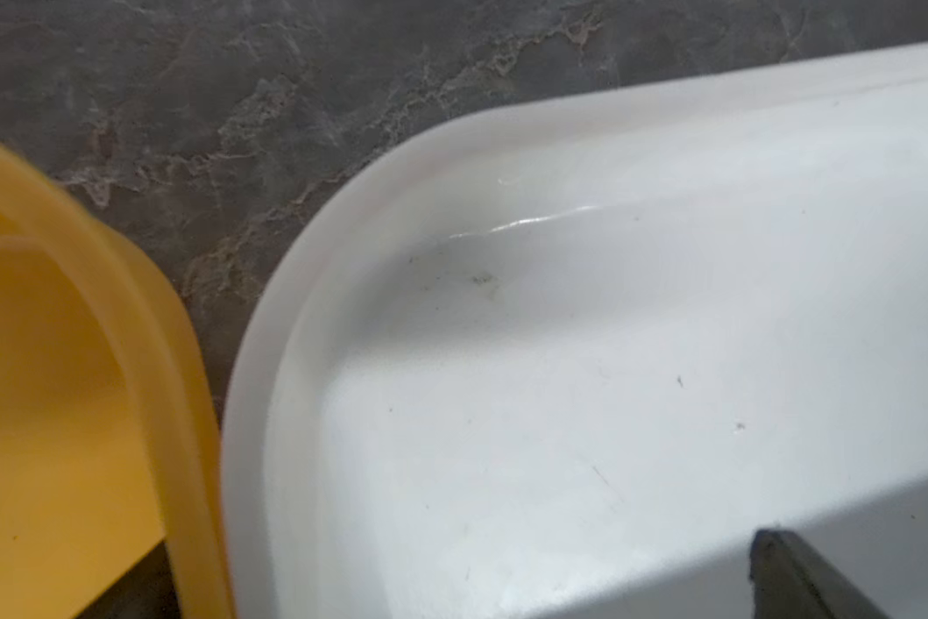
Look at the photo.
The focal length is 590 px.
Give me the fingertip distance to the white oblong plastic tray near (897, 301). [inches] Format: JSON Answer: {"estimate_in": 6.3}
